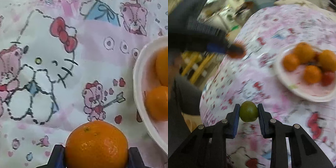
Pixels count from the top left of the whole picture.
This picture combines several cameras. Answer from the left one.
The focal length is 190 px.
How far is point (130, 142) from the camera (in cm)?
22.0
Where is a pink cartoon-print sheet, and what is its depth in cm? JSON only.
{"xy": [33, 54], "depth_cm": 20.1}
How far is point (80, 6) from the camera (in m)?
0.24
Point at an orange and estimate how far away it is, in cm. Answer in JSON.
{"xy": [97, 152], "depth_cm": 10.5}
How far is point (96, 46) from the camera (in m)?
0.23
